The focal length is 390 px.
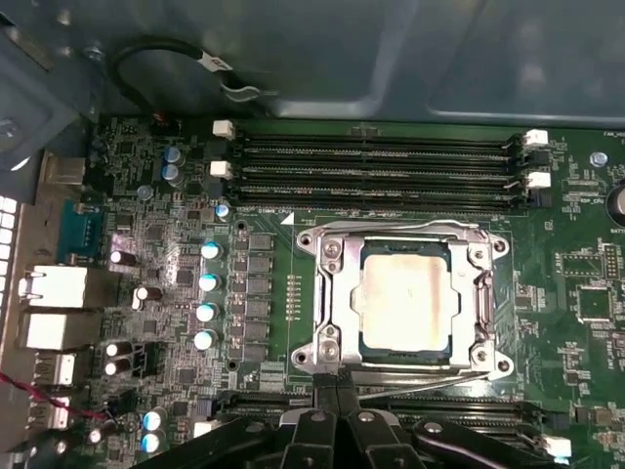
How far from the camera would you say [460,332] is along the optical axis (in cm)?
17.5

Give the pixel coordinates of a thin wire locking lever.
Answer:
(422,389)

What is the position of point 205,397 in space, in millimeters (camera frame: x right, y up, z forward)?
(-48, -73, 178)

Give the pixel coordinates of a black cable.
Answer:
[167, 48]

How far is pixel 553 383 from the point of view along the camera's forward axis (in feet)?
0.583

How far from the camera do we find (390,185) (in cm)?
19.0

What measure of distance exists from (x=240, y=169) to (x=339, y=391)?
108 millimetres

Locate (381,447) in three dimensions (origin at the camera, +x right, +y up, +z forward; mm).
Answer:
(17, -50, 92)

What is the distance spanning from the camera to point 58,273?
0.519 feet

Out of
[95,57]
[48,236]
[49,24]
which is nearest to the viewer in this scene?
[49,24]

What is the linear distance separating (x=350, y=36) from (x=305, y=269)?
101 mm

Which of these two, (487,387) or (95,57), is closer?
(95,57)

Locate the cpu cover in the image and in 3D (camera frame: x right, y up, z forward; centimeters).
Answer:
(481,293), at (7.9, -2.5, 17.9)

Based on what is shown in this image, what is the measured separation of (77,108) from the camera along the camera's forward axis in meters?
0.150

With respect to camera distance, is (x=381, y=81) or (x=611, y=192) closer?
(x=381, y=81)

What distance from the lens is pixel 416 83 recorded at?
167 millimetres

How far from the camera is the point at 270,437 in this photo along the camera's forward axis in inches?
4.12

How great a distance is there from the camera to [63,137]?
0.176m

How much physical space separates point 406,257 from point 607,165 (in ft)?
0.381

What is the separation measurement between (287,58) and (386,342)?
129 millimetres
